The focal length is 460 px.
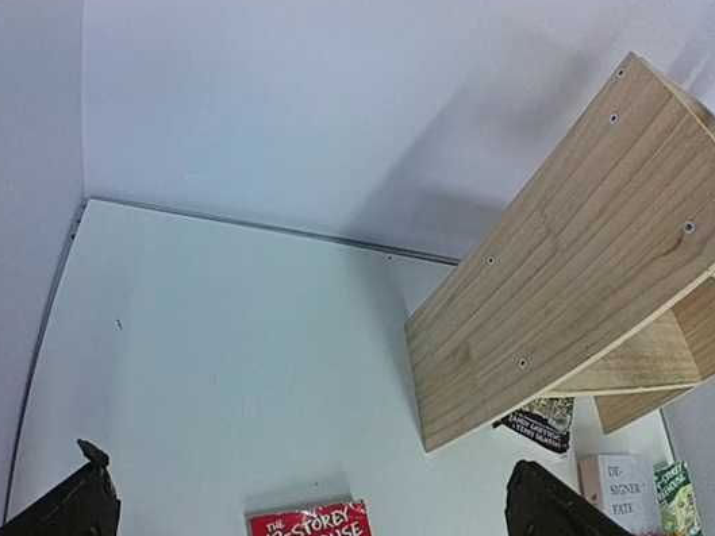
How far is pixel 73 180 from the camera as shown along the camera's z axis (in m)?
0.525

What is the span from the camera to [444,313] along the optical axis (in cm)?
58.9

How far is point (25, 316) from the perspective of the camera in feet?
1.318

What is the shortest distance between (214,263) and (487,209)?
44.4cm

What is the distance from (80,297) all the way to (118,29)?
32.9 centimetres

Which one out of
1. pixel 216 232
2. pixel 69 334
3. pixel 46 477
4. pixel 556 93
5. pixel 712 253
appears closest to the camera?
pixel 712 253

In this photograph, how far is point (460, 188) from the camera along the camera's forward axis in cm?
69.8

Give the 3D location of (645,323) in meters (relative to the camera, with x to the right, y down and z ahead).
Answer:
(0.231, 0.045, 0.319)

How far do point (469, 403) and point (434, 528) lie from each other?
17.1 centimetres

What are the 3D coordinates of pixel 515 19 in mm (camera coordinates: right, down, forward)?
(196, -296, 478)

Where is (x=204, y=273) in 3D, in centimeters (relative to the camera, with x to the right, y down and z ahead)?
(-20.6, 0.8, 60.0)

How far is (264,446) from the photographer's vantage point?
1.624 feet

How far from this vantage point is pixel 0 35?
8.99 inches

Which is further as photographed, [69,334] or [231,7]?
[69,334]

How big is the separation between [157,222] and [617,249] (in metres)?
0.575

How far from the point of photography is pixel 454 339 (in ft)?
1.833

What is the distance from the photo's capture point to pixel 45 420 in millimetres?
401

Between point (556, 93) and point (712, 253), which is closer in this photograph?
point (712, 253)

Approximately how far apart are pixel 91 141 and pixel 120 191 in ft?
0.320

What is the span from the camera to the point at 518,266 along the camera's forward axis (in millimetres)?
468

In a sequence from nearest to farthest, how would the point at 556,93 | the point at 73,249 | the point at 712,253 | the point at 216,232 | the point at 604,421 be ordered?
the point at 712,253 → the point at 73,249 → the point at 556,93 → the point at 216,232 → the point at 604,421

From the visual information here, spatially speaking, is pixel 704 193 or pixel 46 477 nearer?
pixel 704 193

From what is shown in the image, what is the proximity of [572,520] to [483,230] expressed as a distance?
0.747 meters
